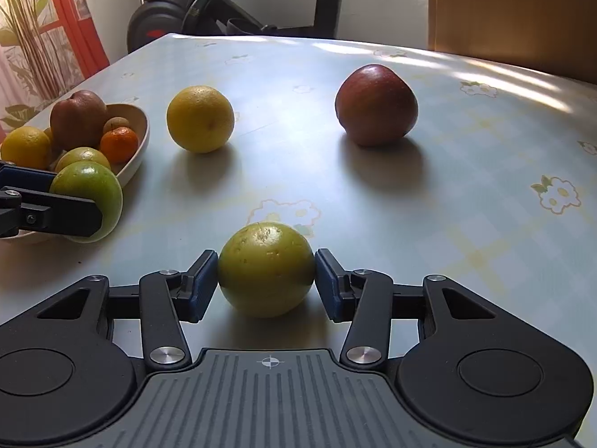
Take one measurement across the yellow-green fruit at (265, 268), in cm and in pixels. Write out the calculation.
Physical size ≈ 4.0 cm
Endpoints: (262, 222), (270, 317)
Size in the image = √((270 − 262)² + (317 − 222)²) = 95 px
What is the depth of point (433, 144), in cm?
24.3
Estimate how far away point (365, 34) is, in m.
1.034
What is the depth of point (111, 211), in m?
0.165
